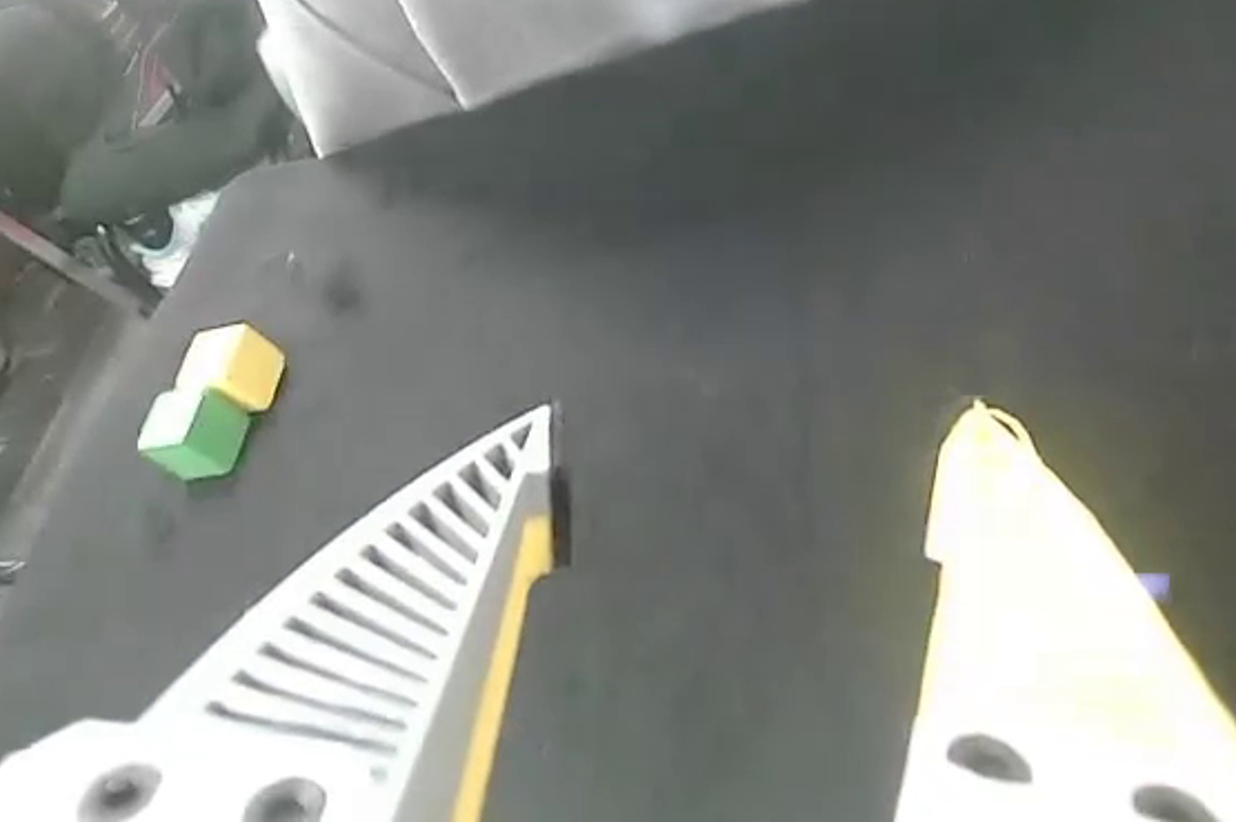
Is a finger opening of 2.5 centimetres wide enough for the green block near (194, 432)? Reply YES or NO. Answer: NO
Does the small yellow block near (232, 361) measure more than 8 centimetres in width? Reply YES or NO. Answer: NO
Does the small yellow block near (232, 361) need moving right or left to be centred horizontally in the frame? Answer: Right
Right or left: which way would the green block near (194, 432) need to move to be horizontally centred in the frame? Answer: Right
